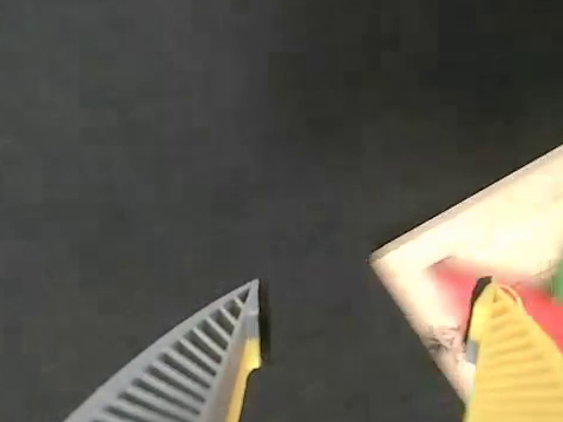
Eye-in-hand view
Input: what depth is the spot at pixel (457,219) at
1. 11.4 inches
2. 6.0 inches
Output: 2. 6.0 inches
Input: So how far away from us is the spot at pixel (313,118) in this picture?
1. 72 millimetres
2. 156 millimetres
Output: 2. 156 millimetres
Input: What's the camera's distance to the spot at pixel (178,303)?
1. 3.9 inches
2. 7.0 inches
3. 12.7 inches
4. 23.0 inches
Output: 2. 7.0 inches
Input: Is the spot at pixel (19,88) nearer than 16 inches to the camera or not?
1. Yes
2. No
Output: 1. Yes
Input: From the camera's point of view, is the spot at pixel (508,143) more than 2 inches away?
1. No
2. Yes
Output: 2. Yes
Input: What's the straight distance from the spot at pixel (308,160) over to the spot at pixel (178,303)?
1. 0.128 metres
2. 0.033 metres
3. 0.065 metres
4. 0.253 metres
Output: 3. 0.065 metres
